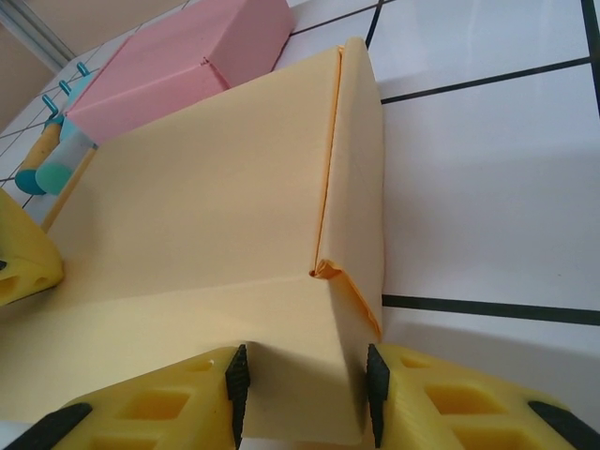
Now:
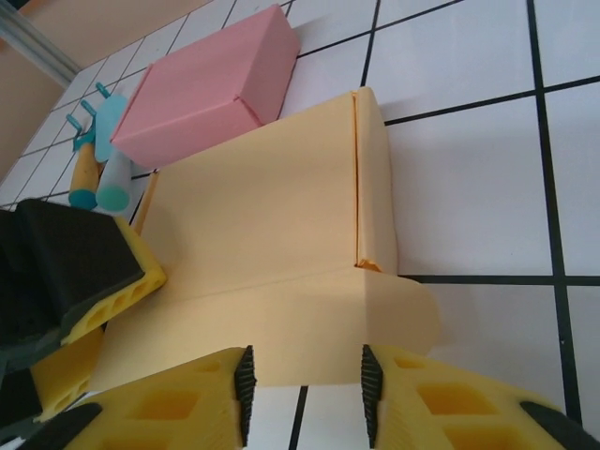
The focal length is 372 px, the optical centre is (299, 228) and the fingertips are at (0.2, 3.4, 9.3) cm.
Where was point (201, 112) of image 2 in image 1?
[162, 77]
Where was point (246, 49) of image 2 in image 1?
[226, 11]
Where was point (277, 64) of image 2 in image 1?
[263, 34]
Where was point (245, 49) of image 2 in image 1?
[225, 11]
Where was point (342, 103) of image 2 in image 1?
[325, 60]
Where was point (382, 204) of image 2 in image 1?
[365, 189]
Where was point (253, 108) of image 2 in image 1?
[224, 76]
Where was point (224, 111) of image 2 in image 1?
[190, 76]
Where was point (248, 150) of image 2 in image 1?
[205, 117]
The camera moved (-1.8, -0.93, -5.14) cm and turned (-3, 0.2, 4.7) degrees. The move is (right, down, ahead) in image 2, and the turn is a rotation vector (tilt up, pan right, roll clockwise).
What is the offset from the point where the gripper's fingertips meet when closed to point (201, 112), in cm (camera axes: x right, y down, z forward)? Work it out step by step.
Match in image 1: (162, 77)
Lens distortion: small
Without the rotation = (162, 77) rotated by (3, -0.2, -4.7) degrees = (144, 66)
Disparity in x = 144 − 201 = -57 px
Pixels from centre = 144 − 299 = -155 px
Depth = (focal length × move right − pixels from centre × move ahead) ÷ disparity = (372 × (-1.8) − (-155) × (-5.14)) ÷ (-57) = (-669.6 − 796.7) ÷ (-57) = -1466.3 ÷ (-57) = 25.7 cm
Right of the camera ≈ -6.9 cm
Down from the camera ≈ -8.2 cm
From the fingertips = (right, down, depth) − fingertips = (-6.9, -8.2, 25.7) − (0.2, 3.4, 9.3) = (-7.1, -11.6, 16.4) cm
Is that point where the fingertips would close? no
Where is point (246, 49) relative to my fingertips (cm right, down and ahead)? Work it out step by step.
Match in image 1: (226, 11)
Lens distortion: small
Without the rotation = (226, 11) rotated by (3, -0.2, -4.7) degrees = (203, -9)
Disparity in y = -9 − 49 = -58 px
Pixels from centre = -9 − 228 = -237 px
Depth = (focal length × move down − pixels from centre × move ahead) ÷ disparity = (372 × (-0.93) − (-237) × (-5.14)) ÷ (-58) = (-345.96 − 1218.18) ÷ (-58) = -1564.14 ÷ (-58) = 27.0 cm
Right of the camera ≈ -3.9 cm
Down from the camera ≈ -13.2 cm
From the fingertips = (right, down, depth) − fingertips = (-3.9, -13.2, 27.0) − (0.2, 3.4, 9.3) = (-4.1, -16.6, 17.7) cm
Is that point where the fingertips would close? no
